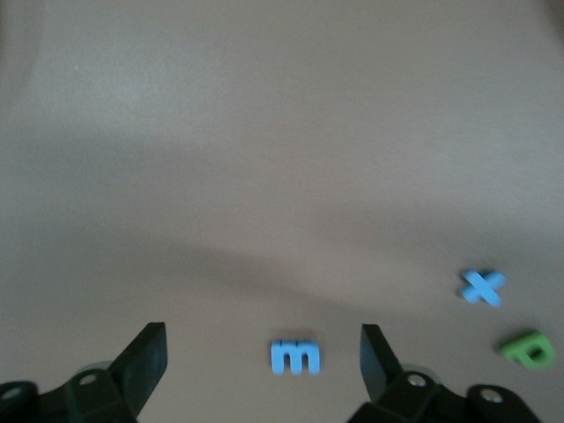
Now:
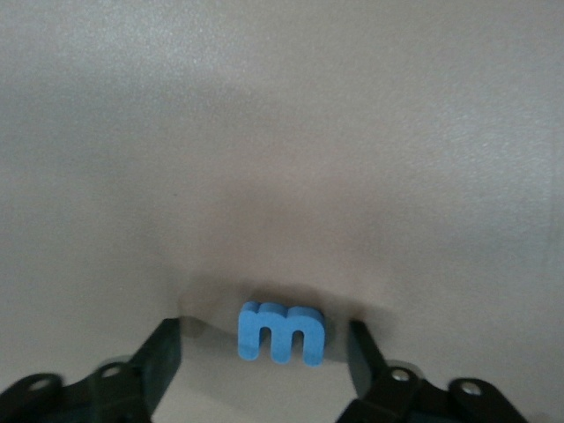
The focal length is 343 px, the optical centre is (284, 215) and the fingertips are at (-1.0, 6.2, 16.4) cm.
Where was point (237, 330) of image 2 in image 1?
[270, 356]
